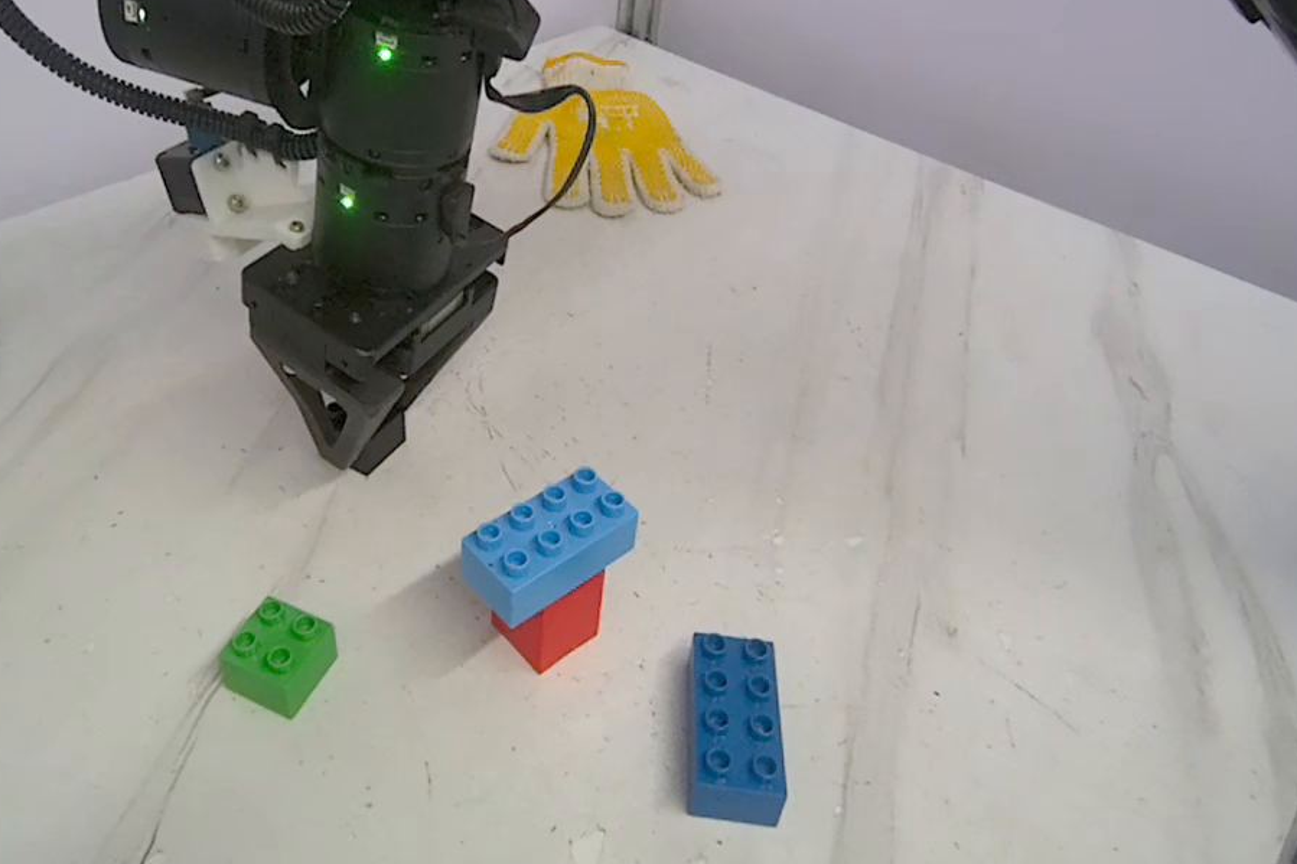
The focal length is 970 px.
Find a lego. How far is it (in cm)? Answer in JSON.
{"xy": [733, 668], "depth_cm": 38.1}
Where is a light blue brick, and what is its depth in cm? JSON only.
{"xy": [560, 535], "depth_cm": 36.5}
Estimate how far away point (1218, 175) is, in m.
0.691
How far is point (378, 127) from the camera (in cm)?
33.1
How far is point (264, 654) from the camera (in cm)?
37.4
